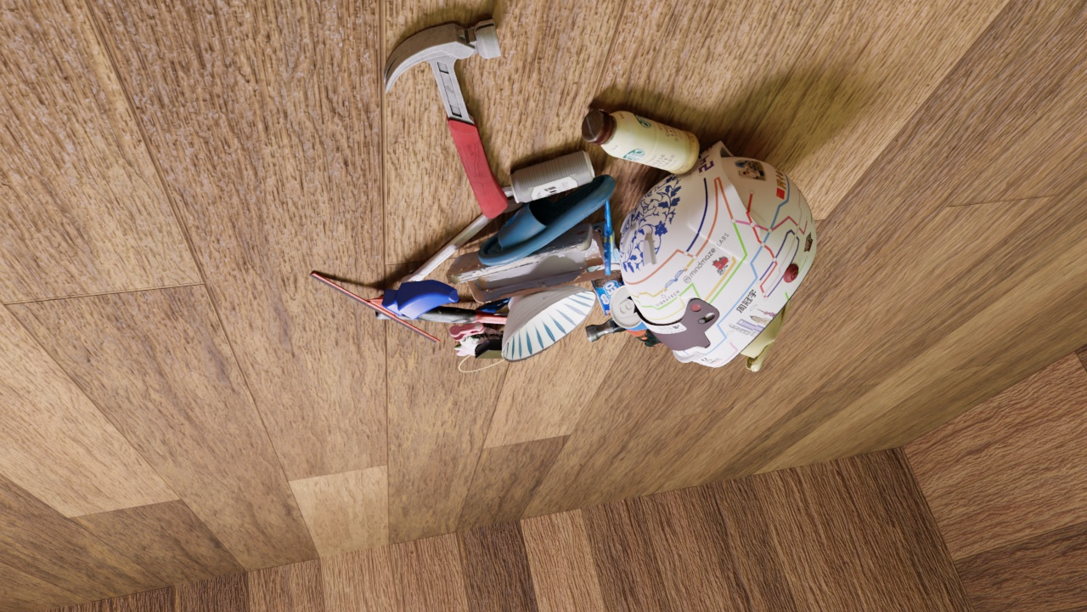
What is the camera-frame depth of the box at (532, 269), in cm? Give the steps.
Edges: (447, 280), (603, 241)
True size across the line of sight ≈ 23.3 cm
Size in pixels = √((603 − 447)² + (280 − 241)²) = 161 px
Focal length ≈ 780 px
Distance = focal length × true size ÷ size in pixels = 780 × 23.3 ÷ 161 = 112.9 cm
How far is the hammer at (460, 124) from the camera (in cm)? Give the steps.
Edges: (478, 22), (489, 218)
True size across the line of sight ≈ 22.9 cm
Size in pixels = √((489 − 478)² + (218 − 22)²) = 196 px
Distance = focal length × true size ÷ size in pixels = 780 × 22.9 ÷ 196 = 91.1 cm
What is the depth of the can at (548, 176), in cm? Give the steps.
Edges: (511, 189), (592, 164)
True size across the line of sight ≈ 11.0 cm
Size in pixels = √((592 − 511)² + (189 − 164)²) = 85 px
Distance = focal length × true size ÷ size in pixels = 780 × 11.0 ÷ 85 = 100.9 cm
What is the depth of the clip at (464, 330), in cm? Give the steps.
Edges: (449, 334), (483, 324)
True size across the line of sight ≈ 5.8 cm
Size in pixels = √((483 − 449)² + (334 − 324)²) = 35 px
Distance = focal length × true size ÷ size in pixels = 780 × 5.8 ÷ 35 = 129.3 cm
